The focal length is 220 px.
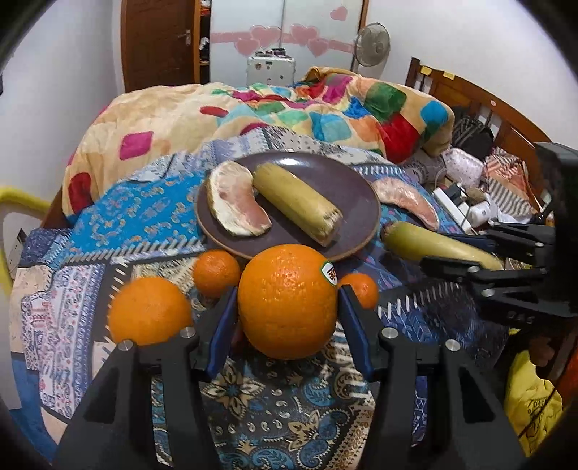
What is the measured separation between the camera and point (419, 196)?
255 millimetres

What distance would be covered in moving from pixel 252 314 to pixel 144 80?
280.3 centimetres

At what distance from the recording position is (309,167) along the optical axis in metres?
0.29

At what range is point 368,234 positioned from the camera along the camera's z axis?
0.632 feet

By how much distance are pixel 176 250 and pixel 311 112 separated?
53.8 cm

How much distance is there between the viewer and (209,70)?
1.46m

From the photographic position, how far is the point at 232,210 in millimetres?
199

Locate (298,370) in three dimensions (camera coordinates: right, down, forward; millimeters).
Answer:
(5, 92, 129)

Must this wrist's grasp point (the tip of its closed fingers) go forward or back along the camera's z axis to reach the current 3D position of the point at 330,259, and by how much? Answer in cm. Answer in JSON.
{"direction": "forward", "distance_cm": 3.9}

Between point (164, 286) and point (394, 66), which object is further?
point (394, 66)

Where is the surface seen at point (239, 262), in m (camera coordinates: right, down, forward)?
(-0.040, 0.023, 0.172)

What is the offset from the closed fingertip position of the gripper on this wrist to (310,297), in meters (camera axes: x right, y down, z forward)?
(0.010, -0.006, -0.034)

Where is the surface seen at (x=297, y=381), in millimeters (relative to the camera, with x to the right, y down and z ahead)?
(5, 98, 123)

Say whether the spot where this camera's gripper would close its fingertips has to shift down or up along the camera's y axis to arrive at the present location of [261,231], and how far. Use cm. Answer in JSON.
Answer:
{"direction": "up", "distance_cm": 3.6}

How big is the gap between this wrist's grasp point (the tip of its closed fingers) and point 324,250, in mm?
69

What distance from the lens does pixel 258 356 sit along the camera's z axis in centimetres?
13.4

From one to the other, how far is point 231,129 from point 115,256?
0.35m

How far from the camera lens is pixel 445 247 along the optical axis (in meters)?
0.15

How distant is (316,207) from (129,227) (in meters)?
0.21

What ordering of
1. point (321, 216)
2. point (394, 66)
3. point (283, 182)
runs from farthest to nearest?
point (394, 66)
point (283, 182)
point (321, 216)

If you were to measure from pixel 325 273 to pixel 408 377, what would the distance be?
65 mm

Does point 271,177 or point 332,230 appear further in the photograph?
point 271,177

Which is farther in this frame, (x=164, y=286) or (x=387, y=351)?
(x=164, y=286)

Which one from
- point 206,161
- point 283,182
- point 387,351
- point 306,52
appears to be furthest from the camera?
point 306,52

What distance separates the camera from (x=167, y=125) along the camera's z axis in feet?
1.46

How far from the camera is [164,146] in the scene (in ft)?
1.36

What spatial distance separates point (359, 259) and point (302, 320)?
122 mm
